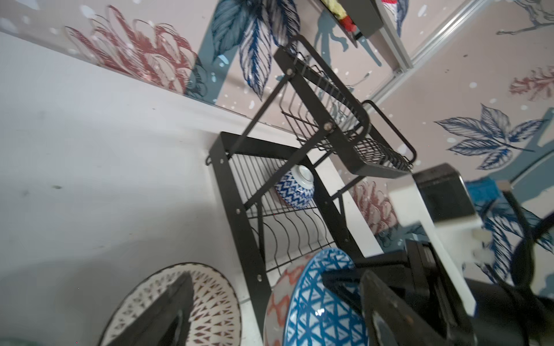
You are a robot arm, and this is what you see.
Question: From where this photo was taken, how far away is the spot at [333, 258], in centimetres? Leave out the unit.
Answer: 18.6

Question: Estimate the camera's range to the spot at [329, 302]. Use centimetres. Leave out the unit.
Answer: 20.1

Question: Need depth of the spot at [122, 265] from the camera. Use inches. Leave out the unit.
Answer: 9.1

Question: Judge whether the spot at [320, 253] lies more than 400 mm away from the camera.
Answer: No.

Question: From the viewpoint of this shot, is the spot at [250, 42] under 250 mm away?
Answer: No.

